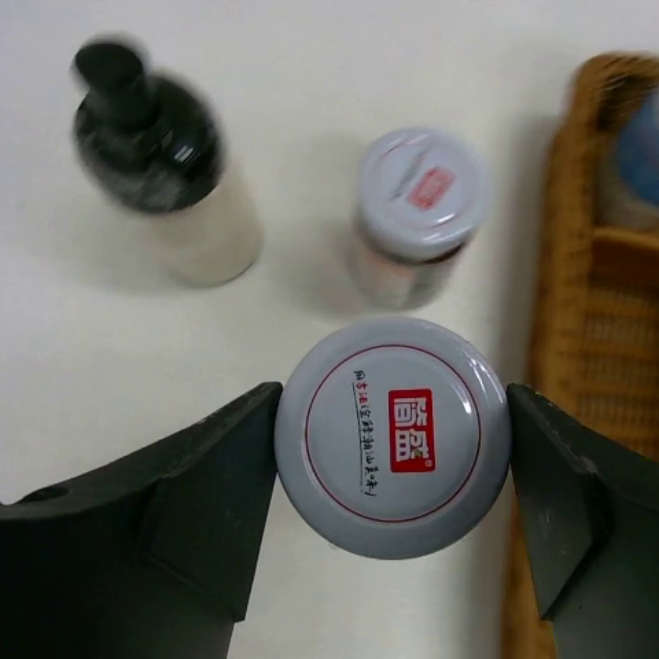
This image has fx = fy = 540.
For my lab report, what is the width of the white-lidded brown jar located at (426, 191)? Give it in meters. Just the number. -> 0.056
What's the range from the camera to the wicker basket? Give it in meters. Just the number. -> 0.336
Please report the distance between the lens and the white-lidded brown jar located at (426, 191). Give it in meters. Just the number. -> 0.244
